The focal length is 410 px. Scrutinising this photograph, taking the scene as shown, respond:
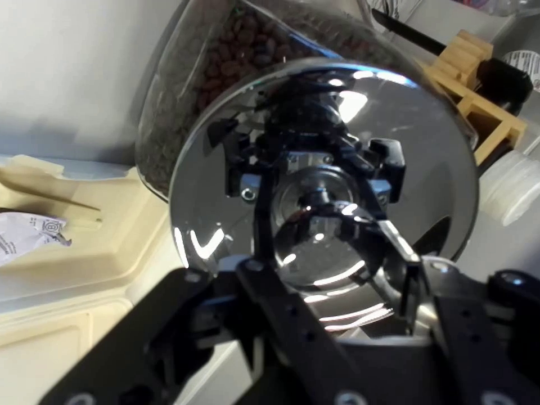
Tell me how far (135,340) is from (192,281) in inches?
1.04

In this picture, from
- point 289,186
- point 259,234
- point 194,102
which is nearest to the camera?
point 259,234

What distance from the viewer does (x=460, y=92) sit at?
1.192 feet

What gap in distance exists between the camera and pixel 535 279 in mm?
124

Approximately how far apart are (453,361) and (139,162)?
0.724 ft

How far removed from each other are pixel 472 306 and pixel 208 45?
181 mm

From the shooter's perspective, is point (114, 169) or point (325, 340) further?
point (114, 169)

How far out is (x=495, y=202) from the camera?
39.0cm

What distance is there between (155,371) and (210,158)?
0.384 ft

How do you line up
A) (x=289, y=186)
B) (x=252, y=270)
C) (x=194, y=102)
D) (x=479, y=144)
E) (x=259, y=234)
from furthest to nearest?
(x=479, y=144)
(x=194, y=102)
(x=289, y=186)
(x=259, y=234)
(x=252, y=270)

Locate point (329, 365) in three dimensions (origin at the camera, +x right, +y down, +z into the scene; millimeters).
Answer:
(11, 30, 78)

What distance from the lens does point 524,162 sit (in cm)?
38.4

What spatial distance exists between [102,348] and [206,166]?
0.114 metres

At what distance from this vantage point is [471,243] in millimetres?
469

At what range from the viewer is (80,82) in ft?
0.830

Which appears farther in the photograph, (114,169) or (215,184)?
(114,169)

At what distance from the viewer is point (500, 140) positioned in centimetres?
35.7

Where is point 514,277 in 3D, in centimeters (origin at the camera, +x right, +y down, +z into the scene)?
(7.0, 2.1, 12.3)

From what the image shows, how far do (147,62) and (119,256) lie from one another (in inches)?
7.75

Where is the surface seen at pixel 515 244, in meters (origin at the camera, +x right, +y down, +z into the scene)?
(0.261, 0.045, 0.456)

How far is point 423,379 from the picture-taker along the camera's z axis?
87 millimetres

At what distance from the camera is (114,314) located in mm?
414

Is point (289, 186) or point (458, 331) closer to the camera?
point (458, 331)
